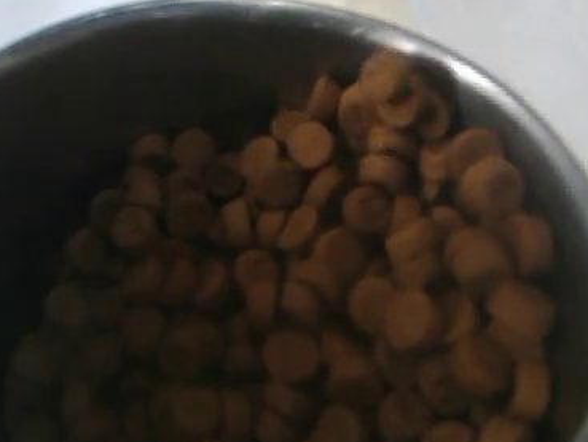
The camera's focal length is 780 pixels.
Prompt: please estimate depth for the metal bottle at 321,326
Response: I don't see the metal bottle anywhere in the frame.

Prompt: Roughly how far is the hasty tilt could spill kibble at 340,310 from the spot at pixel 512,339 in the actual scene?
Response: 2.2 cm.

